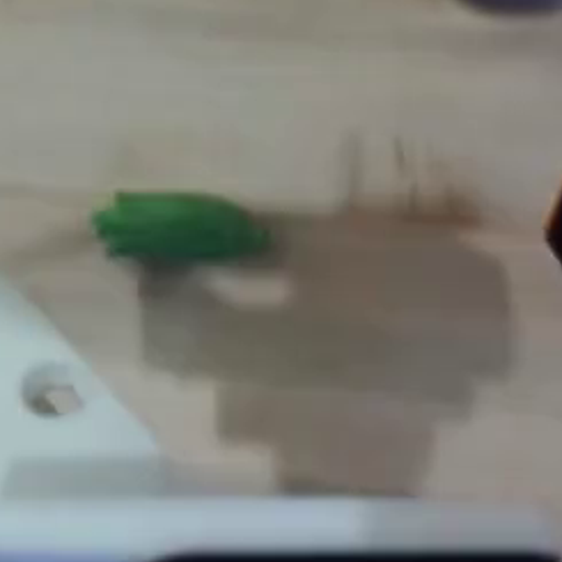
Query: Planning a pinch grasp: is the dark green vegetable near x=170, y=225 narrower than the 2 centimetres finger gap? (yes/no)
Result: no
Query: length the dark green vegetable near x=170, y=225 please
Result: 9.9 centimetres
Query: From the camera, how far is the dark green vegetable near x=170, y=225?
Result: 45.4 centimetres
